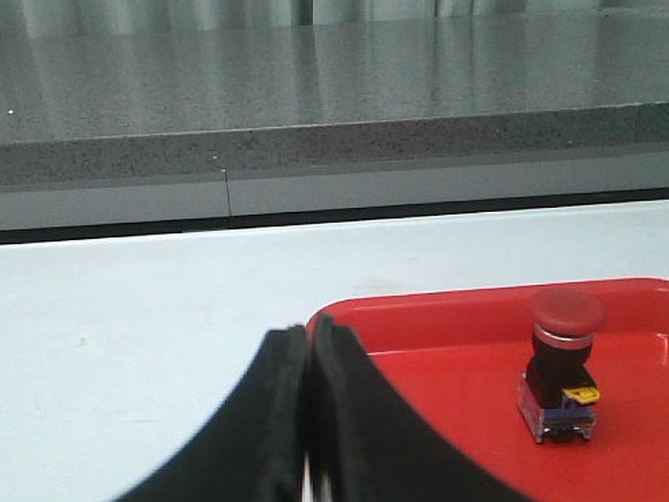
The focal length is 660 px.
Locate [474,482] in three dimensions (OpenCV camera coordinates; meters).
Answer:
(0.015, 0.024, 0.072)

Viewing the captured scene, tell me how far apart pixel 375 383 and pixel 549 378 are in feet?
0.934

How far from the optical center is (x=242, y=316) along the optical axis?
1.617ft

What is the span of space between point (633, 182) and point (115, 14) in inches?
34.64

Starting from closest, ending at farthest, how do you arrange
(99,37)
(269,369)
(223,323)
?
1. (269,369)
2. (223,323)
3. (99,37)

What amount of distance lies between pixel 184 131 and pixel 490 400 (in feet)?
1.164

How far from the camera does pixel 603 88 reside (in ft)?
2.168

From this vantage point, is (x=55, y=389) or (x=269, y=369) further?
(x=55, y=389)

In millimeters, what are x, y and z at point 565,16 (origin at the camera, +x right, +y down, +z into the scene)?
(379, -384, 1090)

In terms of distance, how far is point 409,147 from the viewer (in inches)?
23.90

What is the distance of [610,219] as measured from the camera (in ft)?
2.023

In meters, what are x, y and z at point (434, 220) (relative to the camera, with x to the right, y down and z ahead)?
(0.095, -0.029, 0.630)

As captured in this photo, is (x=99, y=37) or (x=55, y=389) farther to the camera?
(x=99, y=37)

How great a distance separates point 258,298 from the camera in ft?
1.691

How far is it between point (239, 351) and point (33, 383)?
134mm

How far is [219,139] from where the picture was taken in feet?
1.937

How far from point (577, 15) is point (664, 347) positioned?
819mm

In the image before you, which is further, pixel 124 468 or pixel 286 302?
pixel 286 302

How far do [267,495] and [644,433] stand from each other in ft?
1.179

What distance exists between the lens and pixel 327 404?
9.5 centimetres

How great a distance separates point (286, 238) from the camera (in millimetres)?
609

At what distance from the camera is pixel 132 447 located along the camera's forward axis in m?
0.377

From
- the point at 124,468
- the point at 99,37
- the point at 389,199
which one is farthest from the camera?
the point at 99,37
